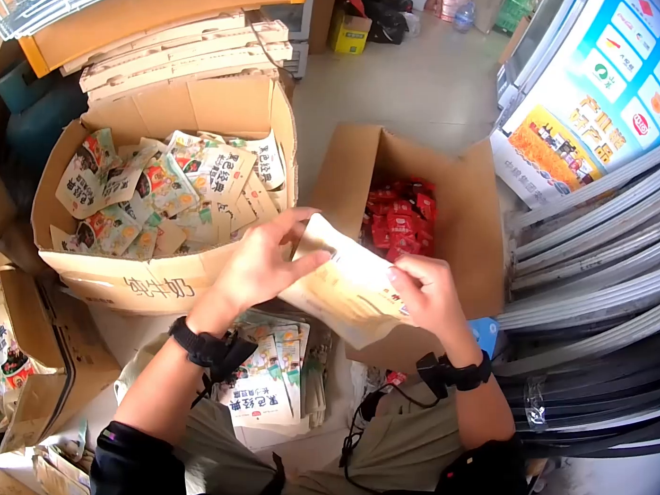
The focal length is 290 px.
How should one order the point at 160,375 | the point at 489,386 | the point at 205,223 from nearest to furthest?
the point at 160,375 < the point at 489,386 < the point at 205,223

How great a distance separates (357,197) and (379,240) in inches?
6.19

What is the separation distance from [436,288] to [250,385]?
0.615m

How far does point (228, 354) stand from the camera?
0.300m

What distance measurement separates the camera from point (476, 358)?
1.038 feet

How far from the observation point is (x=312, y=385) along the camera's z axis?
76.8 cm

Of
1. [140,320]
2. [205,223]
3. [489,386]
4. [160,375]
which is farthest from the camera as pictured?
[140,320]

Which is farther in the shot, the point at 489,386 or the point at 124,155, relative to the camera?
the point at 124,155

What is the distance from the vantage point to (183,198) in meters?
0.679

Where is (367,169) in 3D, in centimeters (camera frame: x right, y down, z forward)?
(10.4, -21.0, 76.6)

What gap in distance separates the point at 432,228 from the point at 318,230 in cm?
68.9

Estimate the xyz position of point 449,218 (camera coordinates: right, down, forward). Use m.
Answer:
(0.353, -0.084, 0.803)

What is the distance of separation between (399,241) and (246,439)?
0.733 meters

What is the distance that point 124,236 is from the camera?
0.573 metres

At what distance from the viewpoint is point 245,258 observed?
0.957 ft

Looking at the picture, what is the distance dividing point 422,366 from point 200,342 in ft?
0.936

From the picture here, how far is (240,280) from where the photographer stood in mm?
284

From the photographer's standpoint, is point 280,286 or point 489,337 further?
point 489,337

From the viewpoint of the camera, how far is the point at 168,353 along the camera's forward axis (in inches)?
9.79

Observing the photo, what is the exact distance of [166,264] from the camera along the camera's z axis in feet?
1.401

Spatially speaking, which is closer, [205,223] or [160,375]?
[160,375]

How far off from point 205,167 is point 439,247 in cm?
72.1

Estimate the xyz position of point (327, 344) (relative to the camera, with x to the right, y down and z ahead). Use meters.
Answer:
(-0.003, 0.287, 0.829)
